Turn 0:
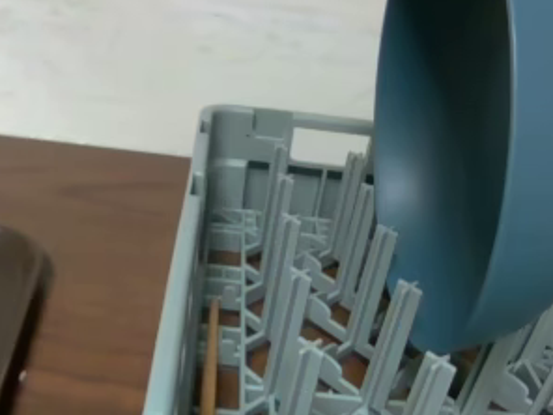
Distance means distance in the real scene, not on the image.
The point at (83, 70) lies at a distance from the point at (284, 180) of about 24 cm.
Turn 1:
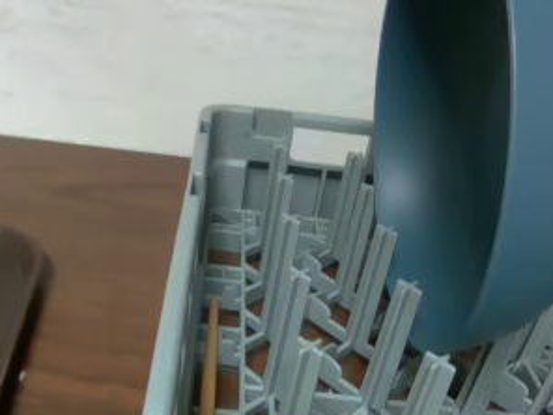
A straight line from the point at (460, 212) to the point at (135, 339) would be 20 cm long.
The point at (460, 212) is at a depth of 33 cm.
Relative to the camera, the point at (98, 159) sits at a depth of 58 cm.
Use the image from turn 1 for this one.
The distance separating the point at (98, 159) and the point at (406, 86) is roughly 34 cm.
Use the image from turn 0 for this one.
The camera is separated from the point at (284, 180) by 48 cm.
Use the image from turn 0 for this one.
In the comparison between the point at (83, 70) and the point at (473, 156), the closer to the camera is the point at (473, 156).
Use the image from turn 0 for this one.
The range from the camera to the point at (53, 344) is 35 cm.
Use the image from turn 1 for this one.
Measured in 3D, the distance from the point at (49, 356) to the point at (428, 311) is 21 cm.
